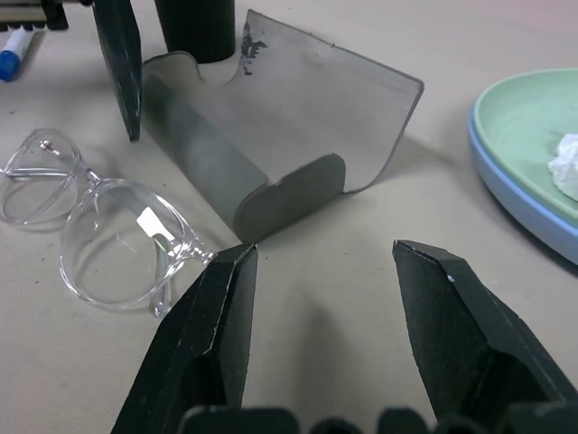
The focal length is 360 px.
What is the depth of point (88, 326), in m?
0.122
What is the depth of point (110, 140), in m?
0.199
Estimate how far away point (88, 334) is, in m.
0.120
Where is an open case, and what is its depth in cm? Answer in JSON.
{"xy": [271, 127], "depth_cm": 21.0}
